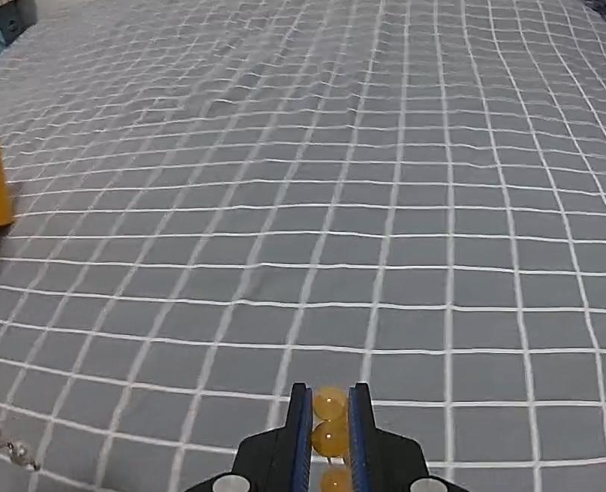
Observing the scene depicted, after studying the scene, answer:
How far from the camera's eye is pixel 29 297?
0.35m

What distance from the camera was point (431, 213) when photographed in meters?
0.37

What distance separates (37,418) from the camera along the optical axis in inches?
10.40

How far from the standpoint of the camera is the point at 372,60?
0.63m

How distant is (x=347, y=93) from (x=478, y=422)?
1.460ft

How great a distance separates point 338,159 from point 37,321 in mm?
315

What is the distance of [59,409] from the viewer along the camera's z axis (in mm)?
268

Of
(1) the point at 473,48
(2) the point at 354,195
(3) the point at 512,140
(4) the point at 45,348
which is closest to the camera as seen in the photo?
(4) the point at 45,348

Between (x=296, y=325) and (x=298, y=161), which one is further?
(x=298, y=161)

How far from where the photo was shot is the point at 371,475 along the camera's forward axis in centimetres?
7.6

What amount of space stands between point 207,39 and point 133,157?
0.39m

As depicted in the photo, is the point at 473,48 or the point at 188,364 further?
the point at 473,48

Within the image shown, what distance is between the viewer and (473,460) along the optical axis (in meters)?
0.22

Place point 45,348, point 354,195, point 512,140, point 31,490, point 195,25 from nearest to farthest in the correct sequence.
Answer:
1. point 31,490
2. point 45,348
3. point 354,195
4. point 512,140
5. point 195,25

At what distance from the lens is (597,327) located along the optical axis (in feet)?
0.86

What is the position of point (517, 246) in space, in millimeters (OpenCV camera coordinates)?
(164, -2, 329)

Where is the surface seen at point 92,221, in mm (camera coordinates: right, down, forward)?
(-209, -27, 426)

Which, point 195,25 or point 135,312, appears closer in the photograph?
point 135,312

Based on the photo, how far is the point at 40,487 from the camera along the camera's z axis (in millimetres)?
228

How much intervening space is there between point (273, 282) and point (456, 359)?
0.14 meters

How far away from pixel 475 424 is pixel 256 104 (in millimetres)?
462

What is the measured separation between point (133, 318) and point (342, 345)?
0.510ft

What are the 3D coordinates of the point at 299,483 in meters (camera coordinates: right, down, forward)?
(-0.001, 0.043, 0.076)
